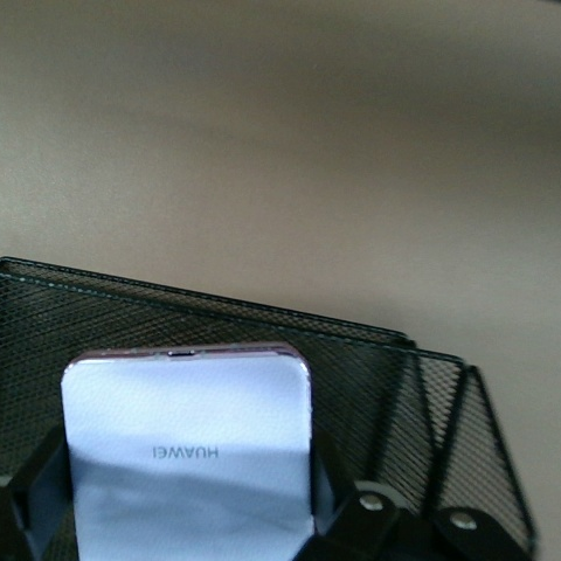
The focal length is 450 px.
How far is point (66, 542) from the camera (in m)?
0.26
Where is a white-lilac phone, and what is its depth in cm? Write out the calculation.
Location: (186, 449)
Endpoints: (69, 461), (312, 450)
Apparent size = sqrt((312 - 69)**2 + (461 - 450)**2) = 243 px
Physical size ~ 7.2 cm
Depth = focal length * physical size / apparent size = 450 * 7.2 / 243 = 13.3 cm
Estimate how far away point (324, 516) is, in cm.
12.5
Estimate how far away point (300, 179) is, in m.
0.26
